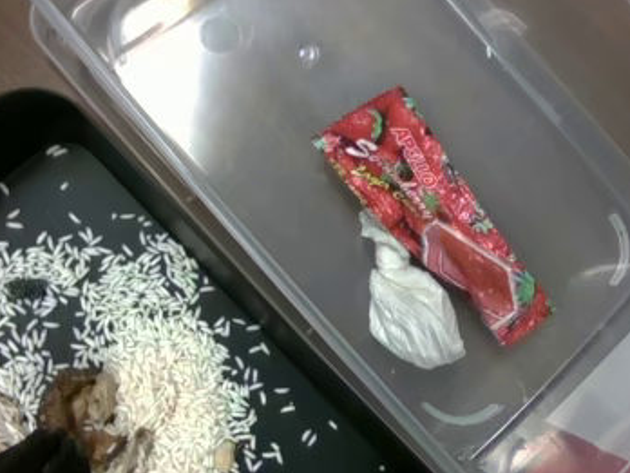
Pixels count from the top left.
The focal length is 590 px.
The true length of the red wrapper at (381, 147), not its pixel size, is thirteen centimetres.
